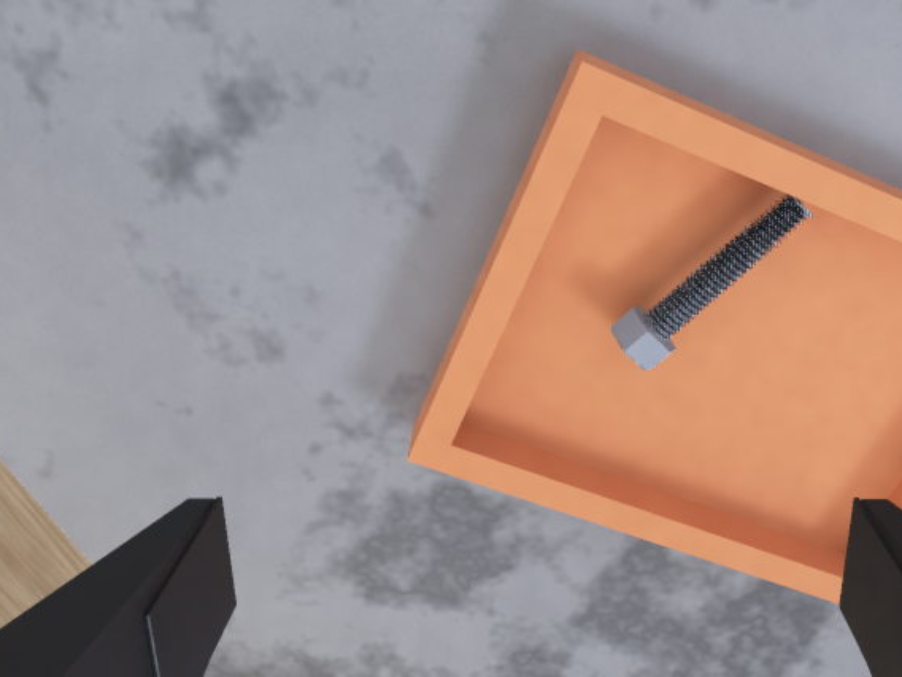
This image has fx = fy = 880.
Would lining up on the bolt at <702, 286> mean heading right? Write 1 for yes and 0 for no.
1
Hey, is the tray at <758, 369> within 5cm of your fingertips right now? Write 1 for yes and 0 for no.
0
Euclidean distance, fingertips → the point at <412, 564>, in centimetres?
12.2
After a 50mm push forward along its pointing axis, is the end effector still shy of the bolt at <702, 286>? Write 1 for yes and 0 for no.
1
